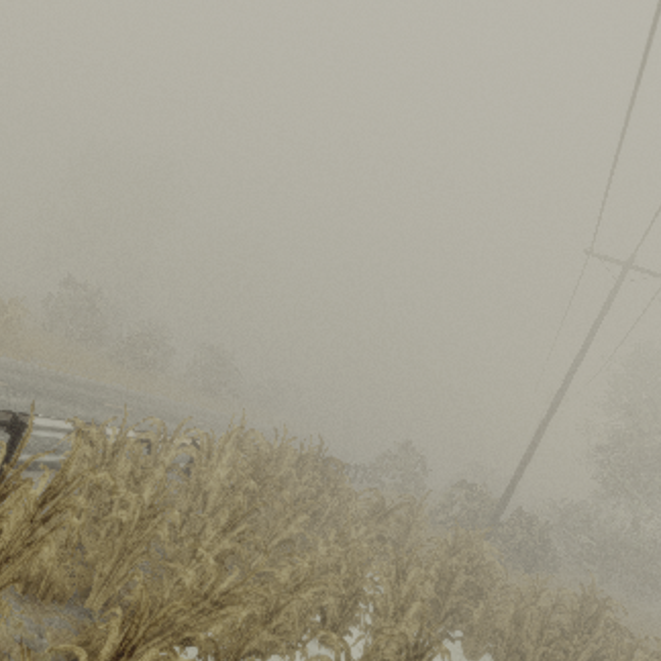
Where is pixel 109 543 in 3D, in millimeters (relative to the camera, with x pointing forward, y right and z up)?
(6463, -2270, -2129)

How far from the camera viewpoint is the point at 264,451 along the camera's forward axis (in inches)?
511

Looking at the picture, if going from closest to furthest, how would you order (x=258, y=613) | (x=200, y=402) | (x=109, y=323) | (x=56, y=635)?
(x=56, y=635) → (x=258, y=613) → (x=200, y=402) → (x=109, y=323)

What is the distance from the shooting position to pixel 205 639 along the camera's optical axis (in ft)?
18.5

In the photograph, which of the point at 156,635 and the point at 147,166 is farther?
the point at 147,166

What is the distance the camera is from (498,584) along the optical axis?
48.2ft

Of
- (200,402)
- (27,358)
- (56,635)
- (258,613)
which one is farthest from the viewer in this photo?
(200,402)

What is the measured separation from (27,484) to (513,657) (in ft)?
35.2

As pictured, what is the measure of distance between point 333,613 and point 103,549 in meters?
4.21

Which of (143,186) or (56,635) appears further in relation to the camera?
(143,186)

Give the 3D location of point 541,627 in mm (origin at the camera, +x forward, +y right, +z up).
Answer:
(11790, 3191, -4697)

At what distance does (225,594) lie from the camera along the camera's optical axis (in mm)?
6203

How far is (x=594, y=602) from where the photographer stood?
560 inches

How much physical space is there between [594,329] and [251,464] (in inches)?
691

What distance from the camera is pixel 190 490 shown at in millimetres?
9688

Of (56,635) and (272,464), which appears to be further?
(272,464)

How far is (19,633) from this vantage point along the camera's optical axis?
5.50 metres

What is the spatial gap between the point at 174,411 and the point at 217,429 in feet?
5.84

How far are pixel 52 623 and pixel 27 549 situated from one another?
1834 millimetres
